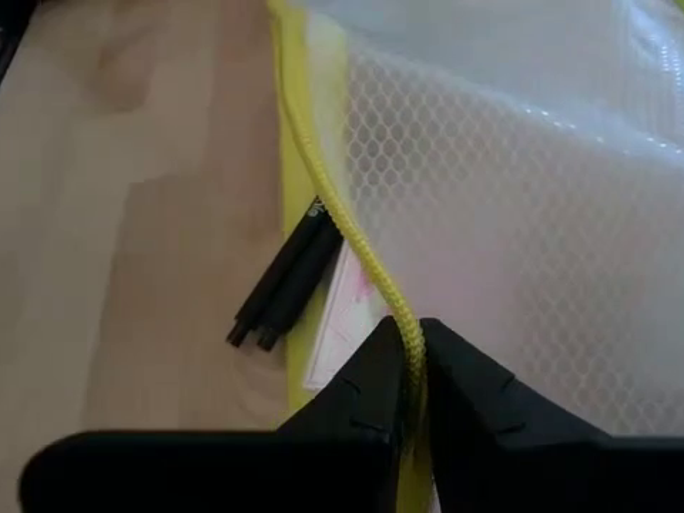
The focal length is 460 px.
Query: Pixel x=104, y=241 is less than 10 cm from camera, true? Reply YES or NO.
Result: NO
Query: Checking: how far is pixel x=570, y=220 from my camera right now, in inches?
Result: That's 7.2 in.
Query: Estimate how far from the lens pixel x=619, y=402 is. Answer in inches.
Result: Approximately 6.0 in.
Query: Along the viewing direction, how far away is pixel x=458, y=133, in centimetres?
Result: I'd estimate 19.2 cm.
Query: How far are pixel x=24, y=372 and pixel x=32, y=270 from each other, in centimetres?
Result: I get 5.7 cm.
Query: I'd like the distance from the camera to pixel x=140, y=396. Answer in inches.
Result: 7.5 in, roughly.
